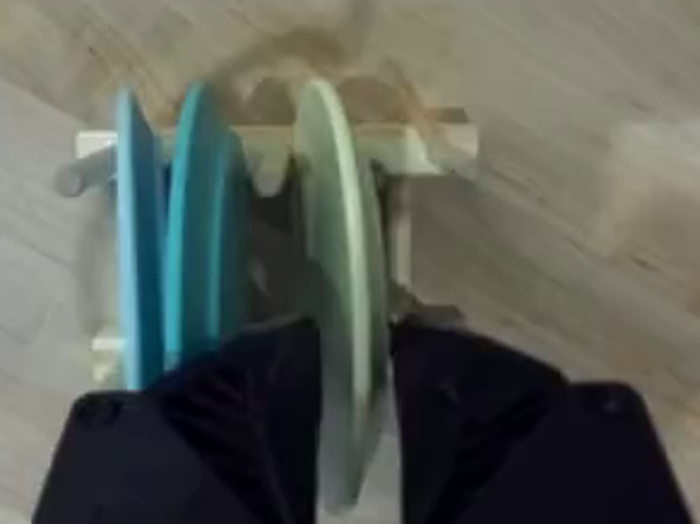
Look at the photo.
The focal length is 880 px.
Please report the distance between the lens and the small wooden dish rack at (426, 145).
27.8 cm from the camera.
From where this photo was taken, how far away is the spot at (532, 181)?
29.7 cm or so.
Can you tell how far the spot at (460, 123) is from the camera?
Its depth is about 28.6 cm.
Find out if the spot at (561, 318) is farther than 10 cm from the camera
Yes
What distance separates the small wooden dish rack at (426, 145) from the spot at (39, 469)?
Best guess: 17.8 cm.
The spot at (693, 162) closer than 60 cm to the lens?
Yes
